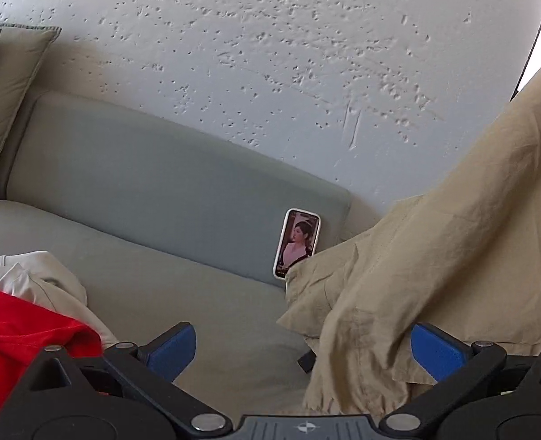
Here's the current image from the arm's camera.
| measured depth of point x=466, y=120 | 80.4 centimeters. |
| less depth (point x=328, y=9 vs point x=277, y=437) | Point x=277, y=437. |
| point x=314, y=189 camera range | 78.8 centimeters. |
